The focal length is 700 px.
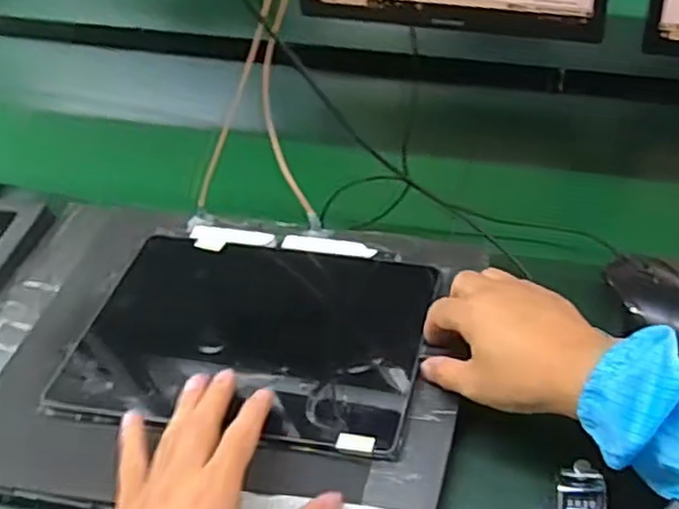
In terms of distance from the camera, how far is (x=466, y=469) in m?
0.483

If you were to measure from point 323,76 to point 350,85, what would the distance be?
0.039 m

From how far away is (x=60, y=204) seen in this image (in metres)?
0.692

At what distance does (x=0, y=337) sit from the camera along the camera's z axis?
60.1 centimetres

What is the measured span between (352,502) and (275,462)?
5.6 centimetres

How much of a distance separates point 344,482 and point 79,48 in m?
0.840

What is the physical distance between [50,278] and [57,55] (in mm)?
538

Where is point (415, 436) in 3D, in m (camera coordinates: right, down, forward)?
(0.054, 0.125, 0.481)

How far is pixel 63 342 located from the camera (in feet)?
1.903

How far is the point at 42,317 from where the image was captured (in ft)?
2.014

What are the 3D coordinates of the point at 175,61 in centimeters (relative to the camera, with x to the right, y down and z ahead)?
(-23.4, -29.2, 113.7)

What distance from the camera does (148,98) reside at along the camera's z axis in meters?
1.141

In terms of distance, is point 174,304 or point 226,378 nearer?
point 226,378

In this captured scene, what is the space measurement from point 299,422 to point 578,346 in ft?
0.641

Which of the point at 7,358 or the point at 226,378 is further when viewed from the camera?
the point at 7,358

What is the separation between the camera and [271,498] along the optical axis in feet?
1.548

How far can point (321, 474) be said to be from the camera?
467 millimetres

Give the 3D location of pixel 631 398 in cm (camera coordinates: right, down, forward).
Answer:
(15.3, 7.6, 34.5)

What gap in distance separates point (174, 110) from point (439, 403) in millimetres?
799

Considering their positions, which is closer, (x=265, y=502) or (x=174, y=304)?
(x=265, y=502)

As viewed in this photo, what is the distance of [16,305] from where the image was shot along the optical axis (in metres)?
0.621
